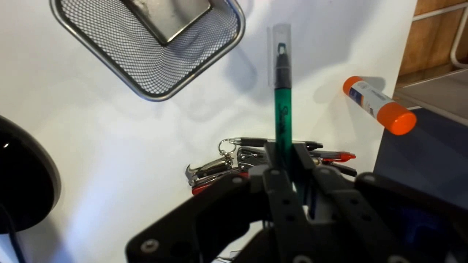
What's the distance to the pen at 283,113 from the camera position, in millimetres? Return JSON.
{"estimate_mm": 158}
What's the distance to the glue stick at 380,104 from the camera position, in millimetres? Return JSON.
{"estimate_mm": 290}
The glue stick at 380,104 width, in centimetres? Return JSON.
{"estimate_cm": 2.7}
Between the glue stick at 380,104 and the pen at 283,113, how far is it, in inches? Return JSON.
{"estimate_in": 7.3}
